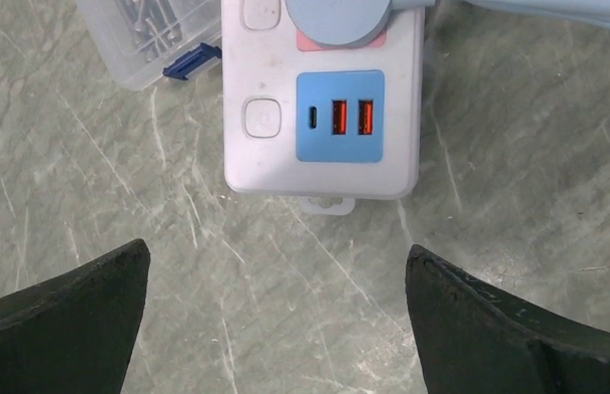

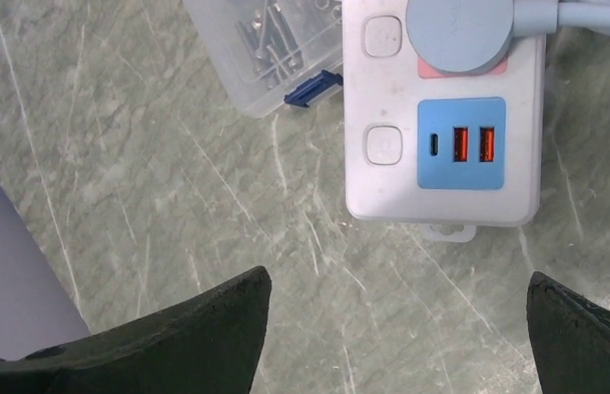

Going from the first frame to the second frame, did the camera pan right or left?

Left

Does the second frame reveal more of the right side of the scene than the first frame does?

No

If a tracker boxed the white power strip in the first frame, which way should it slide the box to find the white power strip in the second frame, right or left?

Right

